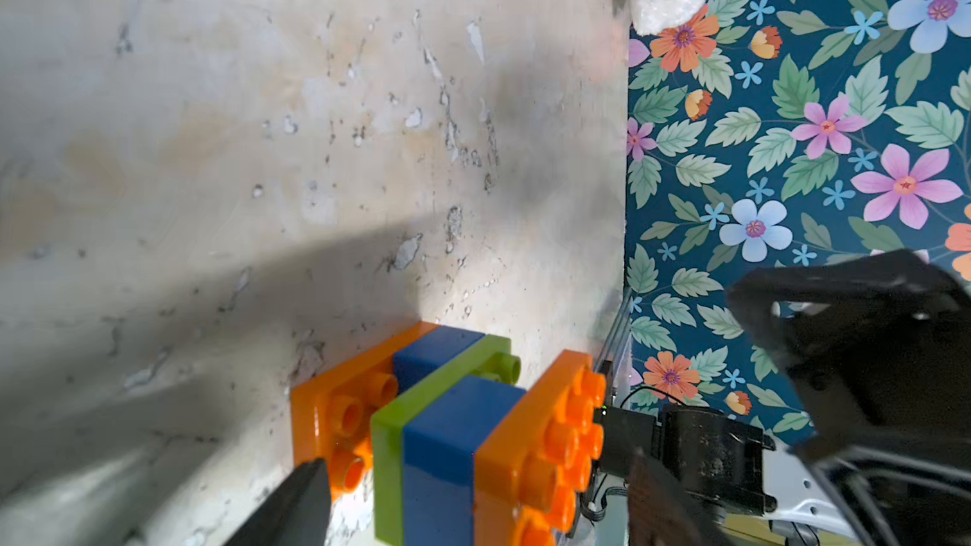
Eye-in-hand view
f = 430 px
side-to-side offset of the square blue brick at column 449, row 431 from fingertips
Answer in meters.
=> 0.008 m to the left.
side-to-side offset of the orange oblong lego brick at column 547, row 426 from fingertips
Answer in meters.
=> 0.015 m to the right.
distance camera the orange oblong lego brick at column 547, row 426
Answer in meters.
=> Approximately 0.107 m.
